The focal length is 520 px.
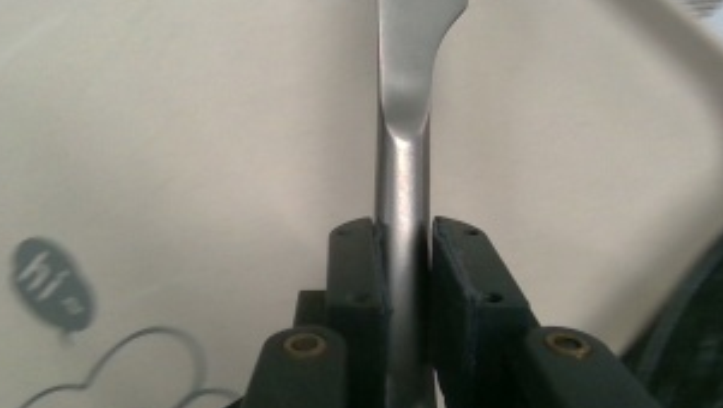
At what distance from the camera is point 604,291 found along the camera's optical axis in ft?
0.463

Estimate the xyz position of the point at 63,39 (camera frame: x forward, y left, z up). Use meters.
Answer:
(0.164, 0.093, 0.051)

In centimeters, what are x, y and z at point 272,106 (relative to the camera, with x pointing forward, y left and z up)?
(15.7, 2.6, 2.9)

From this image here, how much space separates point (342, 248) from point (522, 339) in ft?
0.114

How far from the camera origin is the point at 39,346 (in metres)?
0.144

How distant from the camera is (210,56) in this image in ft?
0.529

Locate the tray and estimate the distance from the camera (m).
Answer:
(145,90), 0.160 m

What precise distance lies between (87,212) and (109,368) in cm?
4.6

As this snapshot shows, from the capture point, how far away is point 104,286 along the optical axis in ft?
0.483

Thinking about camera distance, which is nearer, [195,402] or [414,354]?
[414,354]

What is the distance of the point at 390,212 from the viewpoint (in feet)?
0.316

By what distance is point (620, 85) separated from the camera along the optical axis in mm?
153

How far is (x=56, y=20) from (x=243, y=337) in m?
0.117

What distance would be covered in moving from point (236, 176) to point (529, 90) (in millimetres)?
89

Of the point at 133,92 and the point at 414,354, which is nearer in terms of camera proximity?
the point at 414,354

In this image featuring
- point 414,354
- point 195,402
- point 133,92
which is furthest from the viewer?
point 133,92

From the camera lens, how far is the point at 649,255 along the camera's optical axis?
0.142 meters

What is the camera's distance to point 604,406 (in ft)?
0.186
